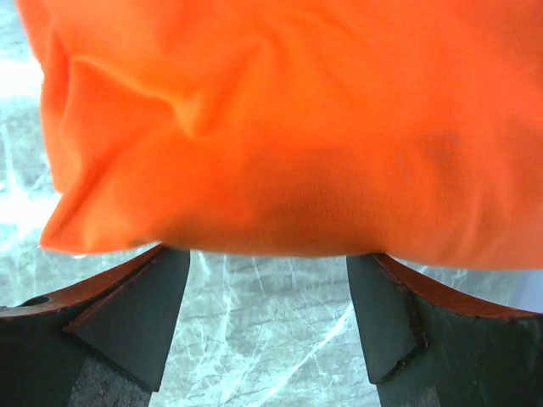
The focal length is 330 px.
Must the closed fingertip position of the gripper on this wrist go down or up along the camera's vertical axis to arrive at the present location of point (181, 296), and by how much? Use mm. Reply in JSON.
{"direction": "down", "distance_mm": 21}

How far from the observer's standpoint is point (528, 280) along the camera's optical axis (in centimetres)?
18.6

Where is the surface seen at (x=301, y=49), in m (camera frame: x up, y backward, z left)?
(0.058, -0.127, -0.009)

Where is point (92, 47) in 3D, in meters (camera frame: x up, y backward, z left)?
(0.056, -0.120, 0.068)

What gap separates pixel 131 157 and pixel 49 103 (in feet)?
0.120

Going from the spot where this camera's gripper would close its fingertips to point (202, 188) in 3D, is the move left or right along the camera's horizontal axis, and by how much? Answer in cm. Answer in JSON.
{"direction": "left", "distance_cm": 2.4}

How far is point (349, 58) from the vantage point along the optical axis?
0.129m

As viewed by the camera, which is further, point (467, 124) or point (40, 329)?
point (467, 124)

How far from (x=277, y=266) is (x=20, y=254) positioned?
0.127m

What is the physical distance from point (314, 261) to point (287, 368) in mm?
78

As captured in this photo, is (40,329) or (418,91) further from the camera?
(418,91)

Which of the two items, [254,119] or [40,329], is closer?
[40,329]

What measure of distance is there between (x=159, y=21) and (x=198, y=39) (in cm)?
1.4

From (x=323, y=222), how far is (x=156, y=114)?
0.257ft

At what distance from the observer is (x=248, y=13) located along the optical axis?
122mm

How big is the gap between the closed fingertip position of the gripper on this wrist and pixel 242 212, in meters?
0.023

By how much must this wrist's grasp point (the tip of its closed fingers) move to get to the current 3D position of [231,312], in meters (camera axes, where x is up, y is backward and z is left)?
(-0.043, -0.034, 0.021)

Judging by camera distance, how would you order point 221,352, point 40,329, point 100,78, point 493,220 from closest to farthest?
point 40,329, point 100,78, point 493,220, point 221,352

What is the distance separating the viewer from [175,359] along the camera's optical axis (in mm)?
195

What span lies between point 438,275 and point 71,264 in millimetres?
192

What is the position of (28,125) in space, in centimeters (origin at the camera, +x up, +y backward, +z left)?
(3.2, -13.9, 10.5)

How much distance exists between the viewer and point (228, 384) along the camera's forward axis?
20.6 cm

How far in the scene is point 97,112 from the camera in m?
0.124

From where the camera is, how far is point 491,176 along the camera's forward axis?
141 mm

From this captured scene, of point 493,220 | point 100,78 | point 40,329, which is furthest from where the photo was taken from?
point 493,220

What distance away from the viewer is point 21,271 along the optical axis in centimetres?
16.7

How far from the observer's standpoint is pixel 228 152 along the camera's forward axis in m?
0.130
